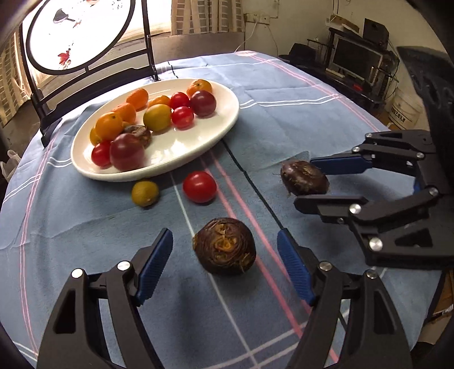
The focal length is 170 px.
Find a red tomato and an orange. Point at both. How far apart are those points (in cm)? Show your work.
Red tomato: at (199, 185), depth: about 14.7 cm
Orange: at (109, 125), depth: about 16.3 cm
Difference across the image: about 13.3 cm
Depth difference = 16.3 - 14.7 = 1.6 cm
Total distance = sqrt(difference across the image^2 + depth difference^2) = sqrt(13.3^2 + 1.6^2) = 13.4 cm
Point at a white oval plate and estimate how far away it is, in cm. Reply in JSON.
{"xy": [174, 148], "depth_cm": 19.9}
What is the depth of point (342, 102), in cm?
30.0
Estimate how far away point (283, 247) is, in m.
0.102
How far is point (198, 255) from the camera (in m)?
0.114
